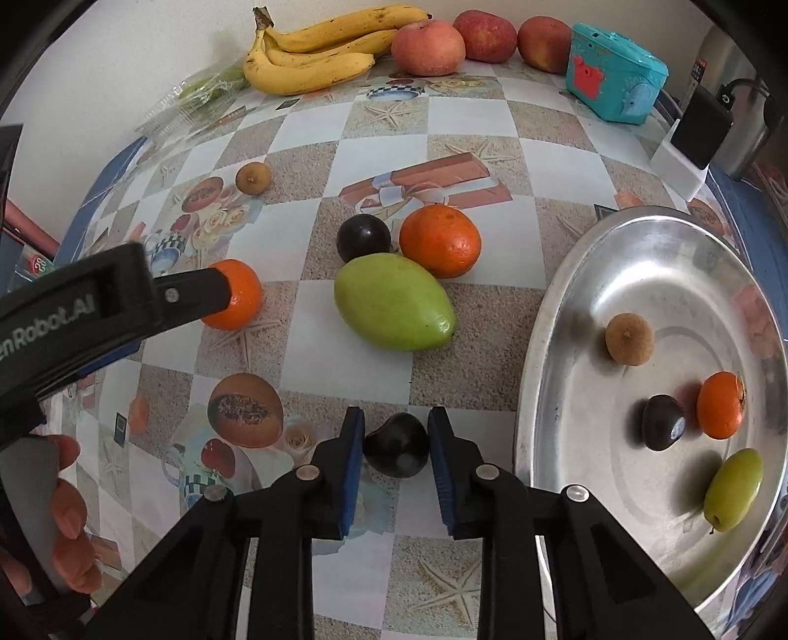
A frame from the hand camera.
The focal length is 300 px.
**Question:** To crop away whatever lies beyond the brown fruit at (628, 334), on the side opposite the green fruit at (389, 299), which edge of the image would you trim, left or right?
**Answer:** right

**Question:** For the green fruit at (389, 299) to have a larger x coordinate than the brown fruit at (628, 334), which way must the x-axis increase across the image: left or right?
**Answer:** left

